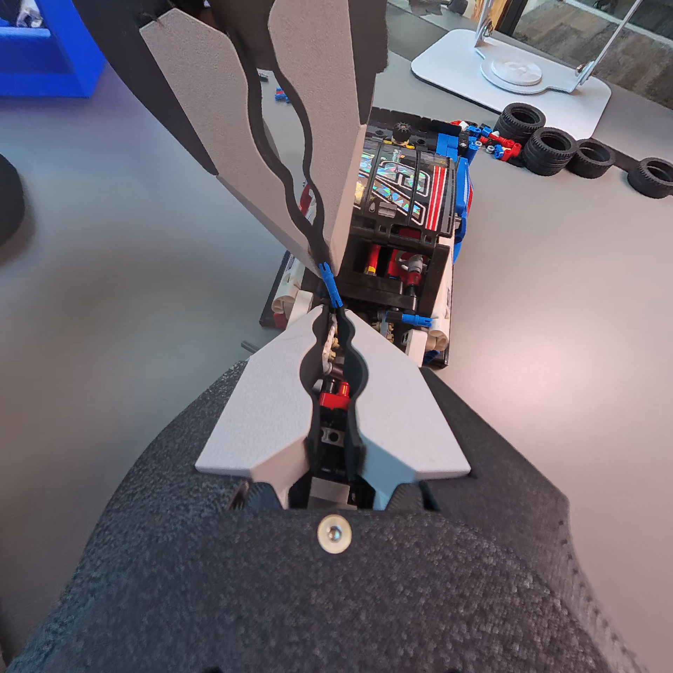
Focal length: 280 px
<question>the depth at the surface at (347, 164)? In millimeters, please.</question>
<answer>About 108 millimeters</answer>
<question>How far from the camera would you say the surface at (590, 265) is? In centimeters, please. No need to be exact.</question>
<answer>About 24 centimeters</answer>
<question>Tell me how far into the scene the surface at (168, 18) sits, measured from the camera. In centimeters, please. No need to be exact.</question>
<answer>About 8 centimeters</answer>
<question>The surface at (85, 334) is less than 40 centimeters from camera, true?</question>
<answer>Yes</answer>
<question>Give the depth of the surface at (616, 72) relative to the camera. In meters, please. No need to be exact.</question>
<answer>About 1.92 meters</answer>
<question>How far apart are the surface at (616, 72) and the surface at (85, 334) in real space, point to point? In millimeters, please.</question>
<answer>About 3249 millimeters</answer>
